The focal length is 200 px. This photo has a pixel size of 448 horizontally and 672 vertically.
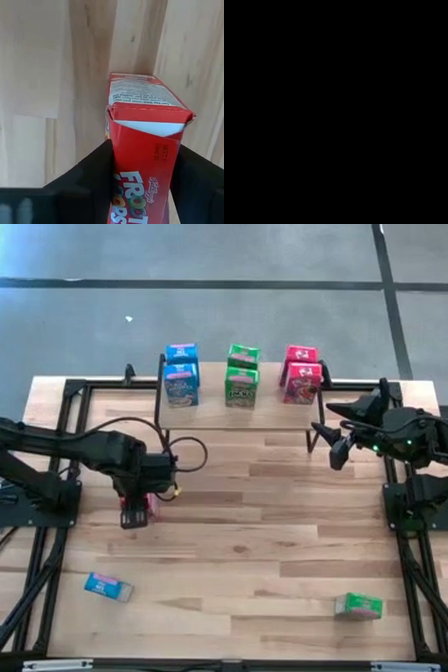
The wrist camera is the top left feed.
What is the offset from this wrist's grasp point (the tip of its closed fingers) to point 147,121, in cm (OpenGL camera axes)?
(-0.3, 1.6, 3.0)

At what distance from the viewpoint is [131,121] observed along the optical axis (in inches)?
3.12

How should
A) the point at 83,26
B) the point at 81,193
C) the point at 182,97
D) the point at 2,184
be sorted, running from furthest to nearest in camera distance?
the point at 2,184 → the point at 182,97 → the point at 83,26 → the point at 81,193

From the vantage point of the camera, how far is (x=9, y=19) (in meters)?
0.179

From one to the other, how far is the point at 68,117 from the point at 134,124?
14.1 centimetres

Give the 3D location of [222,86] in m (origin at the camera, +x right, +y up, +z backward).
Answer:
(0.115, 0.027, -0.202)

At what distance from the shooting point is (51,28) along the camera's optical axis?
0.182 m

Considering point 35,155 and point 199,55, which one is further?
point 35,155

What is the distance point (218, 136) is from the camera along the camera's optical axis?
0.221 meters

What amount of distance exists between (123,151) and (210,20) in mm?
167

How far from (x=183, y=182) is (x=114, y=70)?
0.138 m

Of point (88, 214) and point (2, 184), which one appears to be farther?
point (2, 184)

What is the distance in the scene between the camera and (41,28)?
0.597 feet

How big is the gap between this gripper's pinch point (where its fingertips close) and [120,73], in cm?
10.4

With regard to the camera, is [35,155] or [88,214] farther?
[35,155]

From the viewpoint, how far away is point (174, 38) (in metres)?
0.186

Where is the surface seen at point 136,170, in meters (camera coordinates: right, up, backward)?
(0.010, -0.024, -0.084)

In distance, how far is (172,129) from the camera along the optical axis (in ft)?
0.258

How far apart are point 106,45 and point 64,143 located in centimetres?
11.1

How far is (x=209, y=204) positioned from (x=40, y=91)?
0.179m

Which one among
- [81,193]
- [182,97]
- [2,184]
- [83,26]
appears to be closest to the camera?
[81,193]

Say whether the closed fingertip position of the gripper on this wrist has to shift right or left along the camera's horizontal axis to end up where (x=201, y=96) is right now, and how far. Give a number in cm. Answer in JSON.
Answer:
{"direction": "right", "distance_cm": 7.7}

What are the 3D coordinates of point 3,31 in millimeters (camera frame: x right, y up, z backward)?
(-95, 71, -182)

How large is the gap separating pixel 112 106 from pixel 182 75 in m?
0.141

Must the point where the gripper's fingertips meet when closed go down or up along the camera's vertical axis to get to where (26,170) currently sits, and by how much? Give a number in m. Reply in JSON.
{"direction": "down", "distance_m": 0.045}

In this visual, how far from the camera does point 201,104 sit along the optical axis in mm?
208

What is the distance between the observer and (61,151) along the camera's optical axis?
0.222 metres
